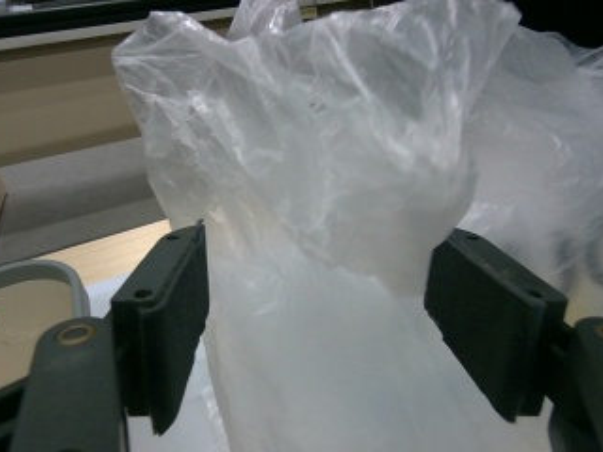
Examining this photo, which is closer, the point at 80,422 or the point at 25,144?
the point at 80,422

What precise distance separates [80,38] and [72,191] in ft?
2.913

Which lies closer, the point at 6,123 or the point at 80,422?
the point at 80,422

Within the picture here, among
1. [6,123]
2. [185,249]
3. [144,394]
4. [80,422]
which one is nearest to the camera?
[80,422]

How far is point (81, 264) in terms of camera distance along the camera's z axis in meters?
0.386

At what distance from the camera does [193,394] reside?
0.820ft

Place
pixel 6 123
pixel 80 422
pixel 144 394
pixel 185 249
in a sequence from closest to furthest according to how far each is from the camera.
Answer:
1. pixel 80 422
2. pixel 144 394
3. pixel 185 249
4. pixel 6 123

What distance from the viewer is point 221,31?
1.432 meters

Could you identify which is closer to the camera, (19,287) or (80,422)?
(80,422)

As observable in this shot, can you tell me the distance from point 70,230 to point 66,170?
1.993 ft

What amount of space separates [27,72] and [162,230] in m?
1.178

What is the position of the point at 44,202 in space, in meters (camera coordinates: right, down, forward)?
(-1.186, -0.109, 1.825)

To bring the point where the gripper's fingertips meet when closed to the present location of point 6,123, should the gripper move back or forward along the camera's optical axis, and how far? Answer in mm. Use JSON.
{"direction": "forward", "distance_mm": 1160}

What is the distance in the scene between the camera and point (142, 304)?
0.223ft

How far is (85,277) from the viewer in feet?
1.210

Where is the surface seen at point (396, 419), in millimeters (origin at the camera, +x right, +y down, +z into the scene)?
(49, 100, 212)

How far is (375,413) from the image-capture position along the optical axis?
8.36 inches

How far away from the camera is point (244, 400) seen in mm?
234

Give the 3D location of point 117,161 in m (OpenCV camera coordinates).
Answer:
(-0.986, -0.349, 2.145)

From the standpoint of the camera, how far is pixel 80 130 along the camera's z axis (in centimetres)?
138.8

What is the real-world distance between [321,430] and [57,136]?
149.1cm

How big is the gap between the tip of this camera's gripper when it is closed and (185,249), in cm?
3.9

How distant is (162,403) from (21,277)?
19.8 centimetres

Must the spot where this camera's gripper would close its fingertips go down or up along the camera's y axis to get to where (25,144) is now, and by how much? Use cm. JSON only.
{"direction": "up", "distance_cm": 28.4}

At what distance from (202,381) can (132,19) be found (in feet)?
2.877

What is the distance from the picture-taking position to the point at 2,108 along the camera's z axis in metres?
1.246

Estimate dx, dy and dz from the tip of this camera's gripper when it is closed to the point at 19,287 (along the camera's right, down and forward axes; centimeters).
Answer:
(-16.3, 2.7, 10.8)
